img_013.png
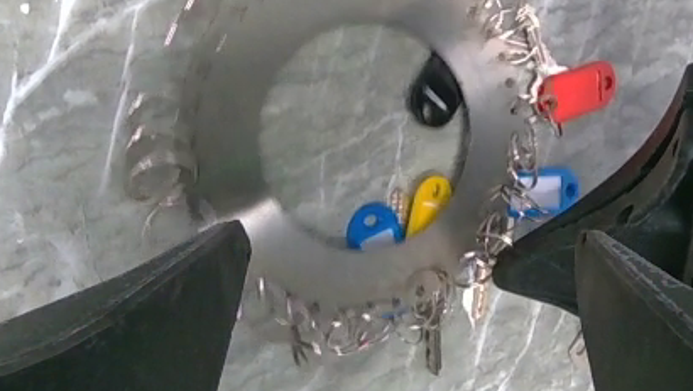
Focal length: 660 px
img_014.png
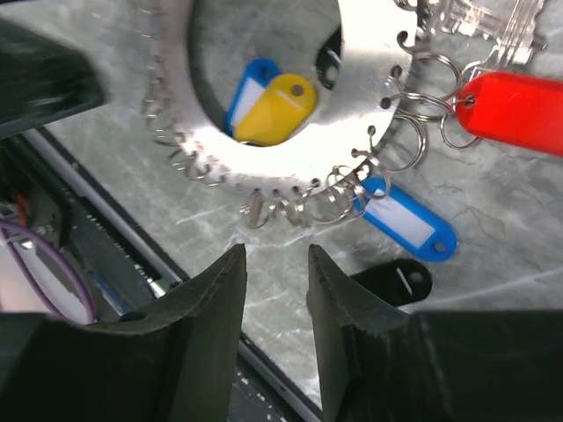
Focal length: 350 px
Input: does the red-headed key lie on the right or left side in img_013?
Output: Right
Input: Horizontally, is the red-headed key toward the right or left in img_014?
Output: Right
